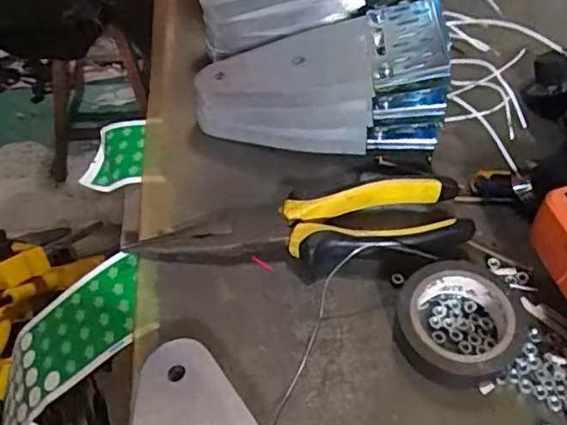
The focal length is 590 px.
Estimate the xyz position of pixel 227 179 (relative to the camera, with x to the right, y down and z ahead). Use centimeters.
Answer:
(-3.6, -2.1, 37.5)

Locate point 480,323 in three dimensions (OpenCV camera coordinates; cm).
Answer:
(10.4, 5.9, 30.7)

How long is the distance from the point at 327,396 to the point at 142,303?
0.357 ft

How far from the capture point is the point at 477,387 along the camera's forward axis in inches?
11.28

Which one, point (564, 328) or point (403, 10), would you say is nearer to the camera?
point (564, 328)

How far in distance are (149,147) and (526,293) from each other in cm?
25.4

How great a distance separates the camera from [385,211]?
363 mm

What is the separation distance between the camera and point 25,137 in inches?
60.05

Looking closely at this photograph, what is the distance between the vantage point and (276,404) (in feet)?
0.918

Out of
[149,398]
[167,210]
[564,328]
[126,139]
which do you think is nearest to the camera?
[149,398]

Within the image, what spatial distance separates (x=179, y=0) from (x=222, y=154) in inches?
7.67

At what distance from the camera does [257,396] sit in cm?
28.3

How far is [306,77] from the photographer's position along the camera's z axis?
0.350 metres

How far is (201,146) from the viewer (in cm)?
40.1

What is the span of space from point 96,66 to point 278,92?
1437mm

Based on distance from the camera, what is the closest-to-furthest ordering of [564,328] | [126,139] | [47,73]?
[564,328] → [126,139] → [47,73]

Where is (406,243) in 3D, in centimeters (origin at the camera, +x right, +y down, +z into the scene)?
(7.0, 1.8, 32.9)

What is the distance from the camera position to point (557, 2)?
0.546 m

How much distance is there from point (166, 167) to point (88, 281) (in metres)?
0.089

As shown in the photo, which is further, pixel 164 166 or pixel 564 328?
pixel 164 166

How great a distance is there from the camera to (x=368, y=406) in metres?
0.281

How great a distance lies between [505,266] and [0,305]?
814 millimetres

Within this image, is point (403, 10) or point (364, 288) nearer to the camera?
point (364, 288)
